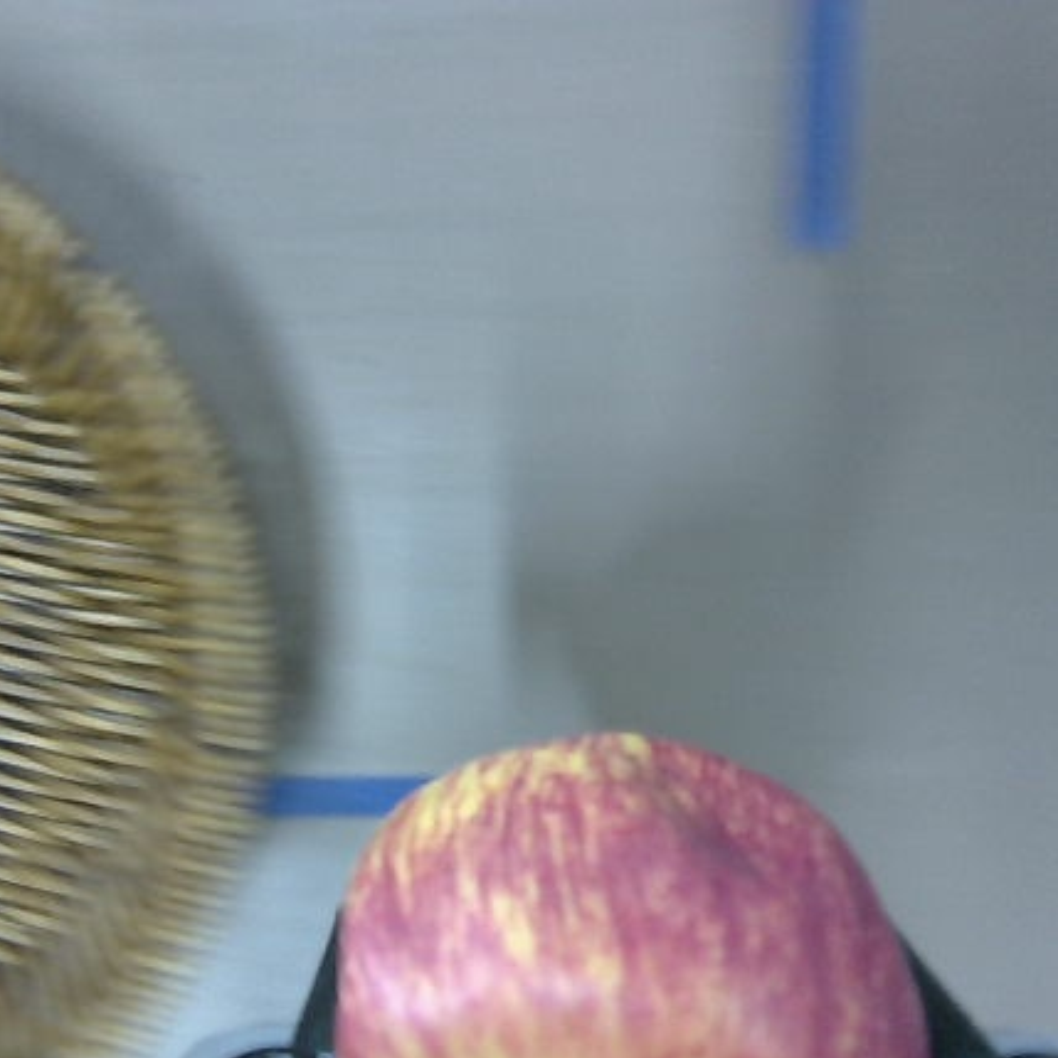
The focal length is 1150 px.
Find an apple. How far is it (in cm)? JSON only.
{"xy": [622, 963], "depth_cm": 10.9}
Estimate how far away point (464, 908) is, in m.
0.116
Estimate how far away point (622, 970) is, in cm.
10.8
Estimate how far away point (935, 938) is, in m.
0.263
